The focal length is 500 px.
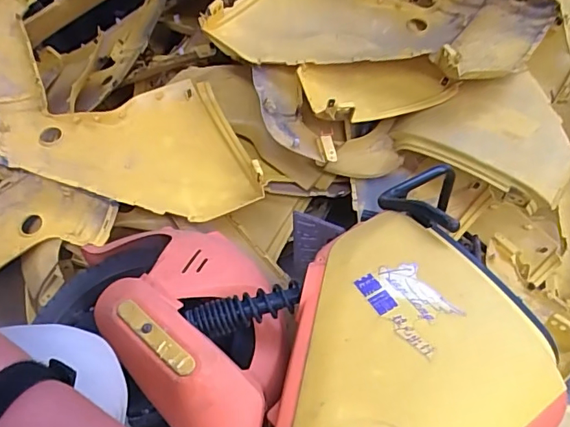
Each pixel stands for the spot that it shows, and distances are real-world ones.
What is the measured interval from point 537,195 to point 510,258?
260mm

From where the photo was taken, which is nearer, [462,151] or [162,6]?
[462,151]

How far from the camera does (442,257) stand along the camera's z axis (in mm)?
691

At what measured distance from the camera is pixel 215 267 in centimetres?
76.4

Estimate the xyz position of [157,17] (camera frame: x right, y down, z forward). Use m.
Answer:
(-0.342, -0.525, 1.328)

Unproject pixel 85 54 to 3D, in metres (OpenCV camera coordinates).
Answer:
(-0.504, -0.402, 1.251)

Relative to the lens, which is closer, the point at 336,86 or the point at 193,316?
the point at 193,316

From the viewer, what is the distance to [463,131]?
3.317 feet

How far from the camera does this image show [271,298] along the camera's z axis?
704 millimetres

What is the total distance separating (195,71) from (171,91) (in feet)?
0.351

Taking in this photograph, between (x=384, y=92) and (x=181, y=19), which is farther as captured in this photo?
(x=181, y=19)

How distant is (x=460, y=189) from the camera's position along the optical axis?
1121 millimetres

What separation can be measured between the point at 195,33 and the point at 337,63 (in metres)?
0.481

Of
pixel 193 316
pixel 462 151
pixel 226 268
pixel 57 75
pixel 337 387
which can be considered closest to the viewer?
pixel 337 387

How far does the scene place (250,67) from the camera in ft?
3.533

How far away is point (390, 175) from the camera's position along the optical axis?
106.4cm

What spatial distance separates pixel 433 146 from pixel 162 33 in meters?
0.821

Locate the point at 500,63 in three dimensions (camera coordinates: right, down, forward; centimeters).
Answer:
(46.4, -32.3, 109.8)

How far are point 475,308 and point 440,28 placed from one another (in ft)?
2.447

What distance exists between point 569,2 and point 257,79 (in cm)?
81.8

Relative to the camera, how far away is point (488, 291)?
0.645 metres

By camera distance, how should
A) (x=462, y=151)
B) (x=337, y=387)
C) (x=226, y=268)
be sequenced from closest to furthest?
1. (x=337, y=387)
2. (x=226, y=268)
3. (x=462, y=151)

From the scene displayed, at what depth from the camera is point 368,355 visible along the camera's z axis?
1.987 feet
